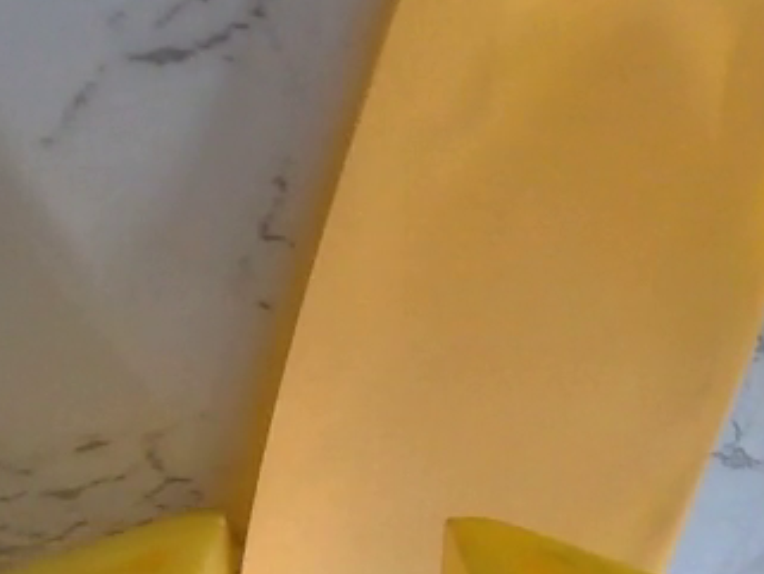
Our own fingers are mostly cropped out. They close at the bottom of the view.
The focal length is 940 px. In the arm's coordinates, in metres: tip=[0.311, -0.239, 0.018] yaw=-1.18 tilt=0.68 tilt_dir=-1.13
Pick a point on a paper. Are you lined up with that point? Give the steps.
Paper: pixel (596, 184)
Where the gripper would land if lowered vertically: (295, 524)
Offset right in the picture ≈ 0.043 m
Offset up in the picture ≈ 0.029 m
Picture right, in the arm's axes = (cos(yaw), sin(yaw)) = (cos(-1.18), sin(-1.18)) = (0.381, -0.925)
Picture up, in the arm's axes = (-sin(yaw), cos(yaw)) = (0.925, 0.381)
Move = offset right × picture right + offset up × picture up = 0.043 × (0.381, -0.925) + 0.029 × (0.925, 0.381) = (0.043, -0.029) m
New position = tip + move = (0.311, -0.239) + (0.043, -0.029) = (0.354, -0.268) m
Distance to move = √(0.043² + (-0.029)²) = 0.052 m
Lined up (within 0.02 m)? 0.052 ≥ 0.02, so no
